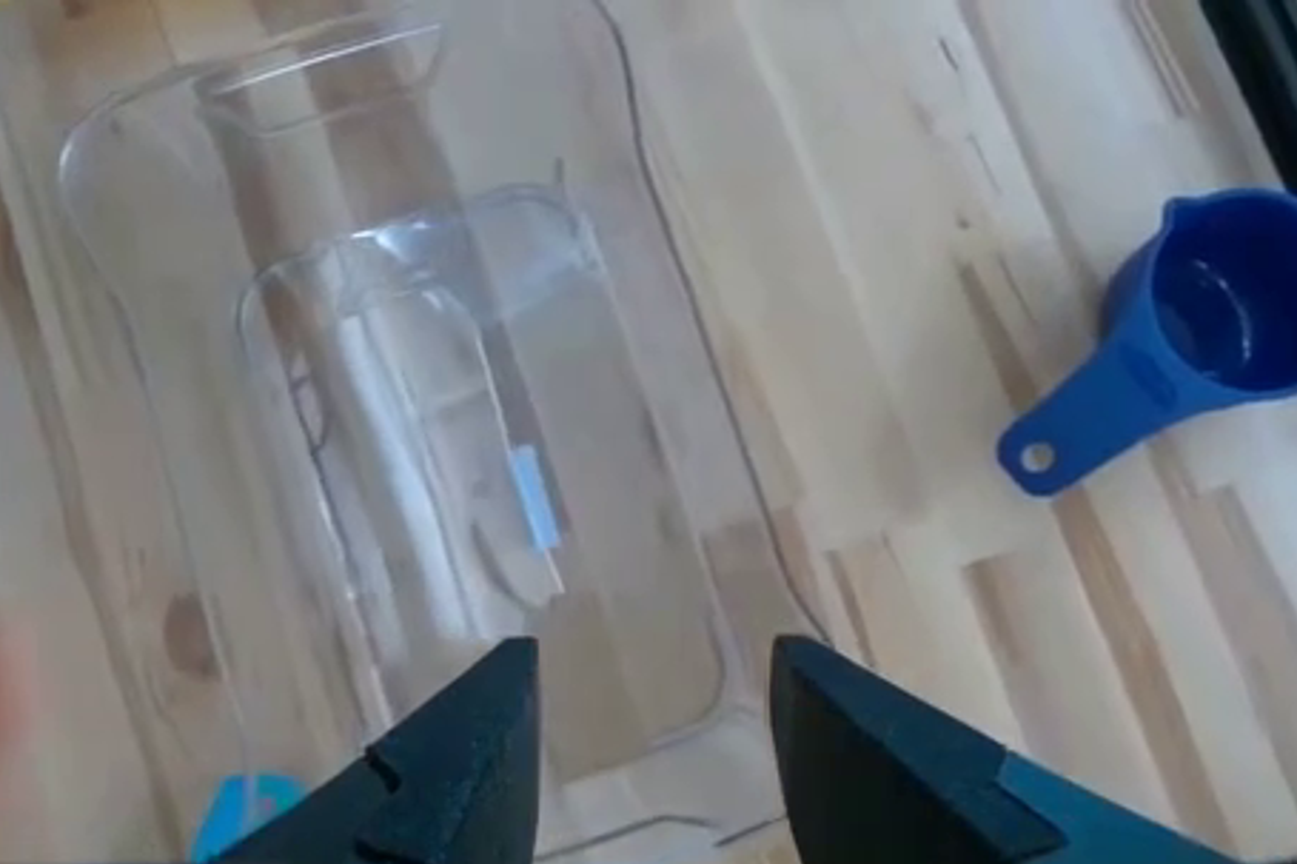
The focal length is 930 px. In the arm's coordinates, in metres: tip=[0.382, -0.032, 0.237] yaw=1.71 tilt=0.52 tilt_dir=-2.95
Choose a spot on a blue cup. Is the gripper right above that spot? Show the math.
Blue cup: pixel (1235, 295)
Spot straight below the gripper: (630, 669)
Error right in the image: about 0.237 m
Error up in the image: about 0.143 m
Image right, in the arm's axes = (cos(yaw), sin(yaw)) = (cos(1.71), sin(1.71)) = (-0.139, 0.990)
Image up, in the arm's axes = (-sin(yaw), cos(yaw)) = (-0.990, -0.139)
Move = error right * image right + error up * image up = 0.237 * (-0.139, 0.990) + 0.143 * (-0.990, -0.139) = (-0.175, 0.215) m
Goal = tip + move = (0.382, -0.032) + (-0.175, 0.215) = (0.207, 0.183) m
Length of the move = sqrt((-0.175)^2 + 0.215^2) = 0.277 m
Lined up (within 0.02 m)? 0.277 >= 0.02, so no
